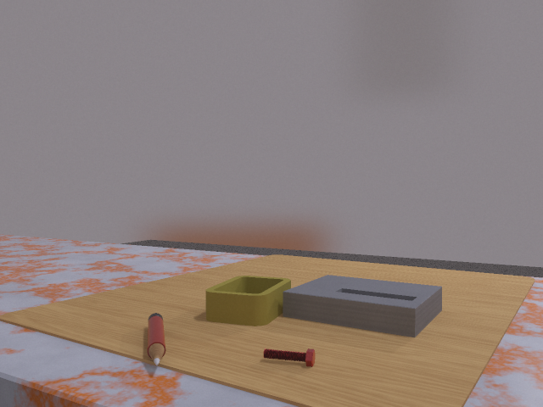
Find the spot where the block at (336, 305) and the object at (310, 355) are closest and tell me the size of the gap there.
8.2 centimeters

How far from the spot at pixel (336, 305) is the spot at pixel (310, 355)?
9.4 centimeters

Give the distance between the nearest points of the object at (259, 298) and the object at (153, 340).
3.7 centimeters

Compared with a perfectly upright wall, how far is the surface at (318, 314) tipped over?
0 degrees

